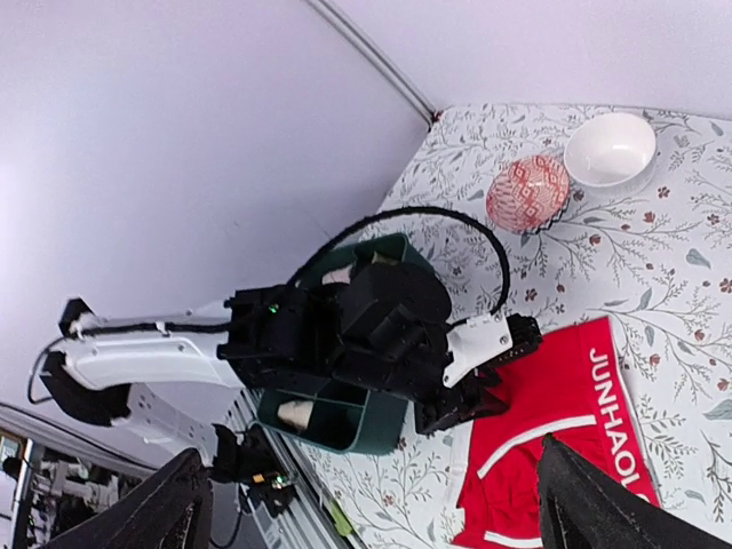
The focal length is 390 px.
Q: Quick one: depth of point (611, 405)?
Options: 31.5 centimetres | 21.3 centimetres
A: 31.5 centimetres
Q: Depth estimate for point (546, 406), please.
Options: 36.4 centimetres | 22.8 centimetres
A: 36.4 centimetres
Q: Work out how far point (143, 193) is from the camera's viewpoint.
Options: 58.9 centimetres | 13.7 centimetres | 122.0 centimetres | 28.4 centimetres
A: 58.9 centimetres
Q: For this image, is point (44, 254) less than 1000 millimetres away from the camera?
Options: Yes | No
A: Yes
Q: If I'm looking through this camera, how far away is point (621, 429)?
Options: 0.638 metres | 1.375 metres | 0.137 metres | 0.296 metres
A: 0.296 metres
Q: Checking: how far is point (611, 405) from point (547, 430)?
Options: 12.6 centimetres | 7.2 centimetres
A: 7.2 centimetres
